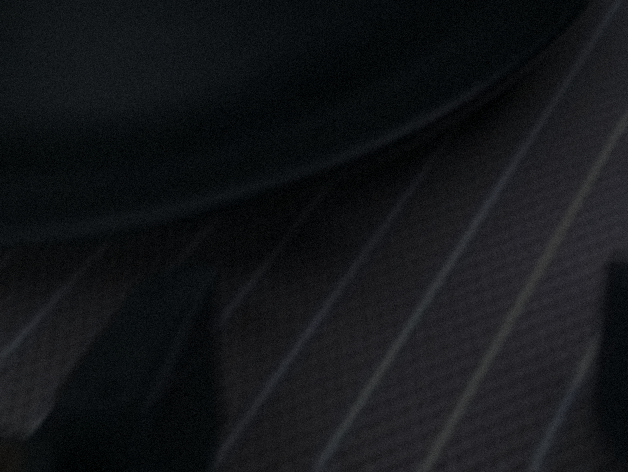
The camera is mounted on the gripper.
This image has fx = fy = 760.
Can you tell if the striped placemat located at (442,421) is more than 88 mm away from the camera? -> yes
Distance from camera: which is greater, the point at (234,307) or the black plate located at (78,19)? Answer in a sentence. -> Checking the point at (234,307) against the black plate located at (78,19), the farther from the camera turns out to be the black plate located at (78,19).
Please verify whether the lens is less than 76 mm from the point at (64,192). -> no
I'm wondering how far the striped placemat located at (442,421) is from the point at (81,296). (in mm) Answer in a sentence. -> The distance separating the point at (81,296) and the striped placemat located at (442,421) is roughly 63 mm.
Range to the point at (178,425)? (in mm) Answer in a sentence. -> Seen from the camera, the point at (178,425) lies at a depth of 75 mm.
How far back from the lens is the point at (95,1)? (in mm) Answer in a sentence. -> Measured from the camera, the point at (95,1) is 162 mm away.
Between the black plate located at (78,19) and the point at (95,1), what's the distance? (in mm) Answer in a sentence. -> From the black plate located at (78,19) to the point at (95,1) it is 6 mm.
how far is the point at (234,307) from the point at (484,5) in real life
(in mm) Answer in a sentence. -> As the crow flies, the point at (484,5) to the point at (234,307) is 76 mm.
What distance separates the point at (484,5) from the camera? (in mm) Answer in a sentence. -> The distance between the lens and the point at (484,5) is 146 mm.
